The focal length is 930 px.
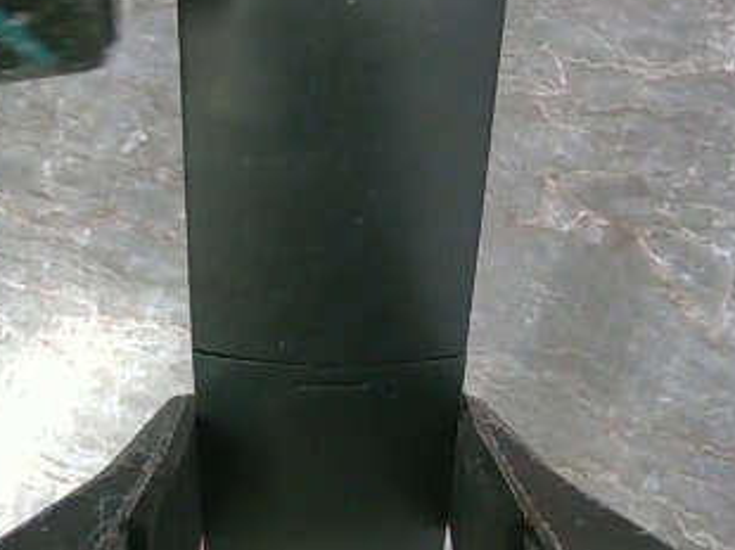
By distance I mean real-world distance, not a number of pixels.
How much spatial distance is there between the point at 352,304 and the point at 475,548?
0.03 meters

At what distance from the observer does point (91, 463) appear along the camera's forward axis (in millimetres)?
327

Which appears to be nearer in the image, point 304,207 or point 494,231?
point 304,207

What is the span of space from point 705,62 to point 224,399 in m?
0.28

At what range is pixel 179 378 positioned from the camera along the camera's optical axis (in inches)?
13.02

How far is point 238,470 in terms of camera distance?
13.2cm

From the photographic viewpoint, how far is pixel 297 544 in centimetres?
13.5

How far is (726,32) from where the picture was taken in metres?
0.35

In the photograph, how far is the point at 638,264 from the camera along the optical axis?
0.34m

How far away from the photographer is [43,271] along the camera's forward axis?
0.33 metres

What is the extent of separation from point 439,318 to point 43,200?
0.820 feet

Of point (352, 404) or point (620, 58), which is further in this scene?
point (620, 58)

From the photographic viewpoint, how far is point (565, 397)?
333 mm

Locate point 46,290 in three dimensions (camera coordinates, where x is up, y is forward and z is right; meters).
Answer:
(-0.006, 0.333, -0.117)

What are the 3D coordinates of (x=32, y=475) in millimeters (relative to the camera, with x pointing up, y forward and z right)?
(-72, 326, -120)

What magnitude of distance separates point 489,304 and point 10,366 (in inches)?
6.86

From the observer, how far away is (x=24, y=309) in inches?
13.08

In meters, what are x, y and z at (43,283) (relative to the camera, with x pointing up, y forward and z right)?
(-0.003, 0.333, -0.118)

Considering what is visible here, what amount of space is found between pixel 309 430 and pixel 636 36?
0.877 ft

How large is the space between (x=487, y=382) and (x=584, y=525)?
24.1 centimetres

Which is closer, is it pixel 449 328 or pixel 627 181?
pixel 449 328
